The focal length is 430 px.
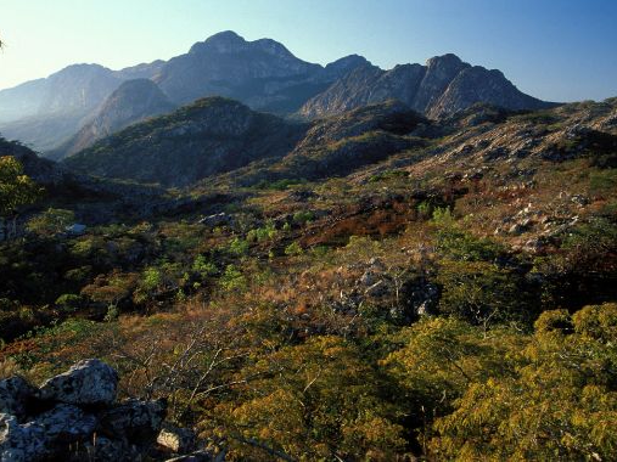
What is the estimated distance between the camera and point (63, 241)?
3040 cm

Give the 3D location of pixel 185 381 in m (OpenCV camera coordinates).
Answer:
(-3.33, 4.07, 11.57)

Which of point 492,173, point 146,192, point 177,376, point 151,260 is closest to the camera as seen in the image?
point 177,376

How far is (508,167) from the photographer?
3967 cm

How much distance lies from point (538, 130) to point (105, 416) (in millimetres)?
54453

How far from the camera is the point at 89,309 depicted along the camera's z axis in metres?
21.5

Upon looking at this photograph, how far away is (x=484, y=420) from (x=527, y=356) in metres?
2.34

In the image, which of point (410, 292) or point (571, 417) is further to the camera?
point (410, 292)

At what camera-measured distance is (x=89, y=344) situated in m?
14.6

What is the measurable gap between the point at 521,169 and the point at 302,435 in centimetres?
3679

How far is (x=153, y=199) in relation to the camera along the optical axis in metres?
49.0

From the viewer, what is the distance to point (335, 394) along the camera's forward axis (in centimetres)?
833

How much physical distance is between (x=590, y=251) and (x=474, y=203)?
12817mm

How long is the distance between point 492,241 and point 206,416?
1693 cm

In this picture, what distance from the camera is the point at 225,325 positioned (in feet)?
54.1

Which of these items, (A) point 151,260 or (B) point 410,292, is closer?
(B) point 410,292

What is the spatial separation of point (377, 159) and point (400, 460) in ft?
210

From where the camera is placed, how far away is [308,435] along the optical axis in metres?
7.66

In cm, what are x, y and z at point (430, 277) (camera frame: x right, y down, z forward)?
(509, 197, 1832)

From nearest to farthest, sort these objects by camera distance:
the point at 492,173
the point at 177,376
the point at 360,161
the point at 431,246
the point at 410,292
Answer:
the point at 177,376 < the point at 410,292 < the point at 431,246 < the point at 492,173 < the point at 360,161

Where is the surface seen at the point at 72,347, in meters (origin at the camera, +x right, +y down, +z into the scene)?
(-8.08, 3.98, 14.50)

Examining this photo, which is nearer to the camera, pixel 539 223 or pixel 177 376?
pixel 177 376

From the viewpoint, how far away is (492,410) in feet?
22.1
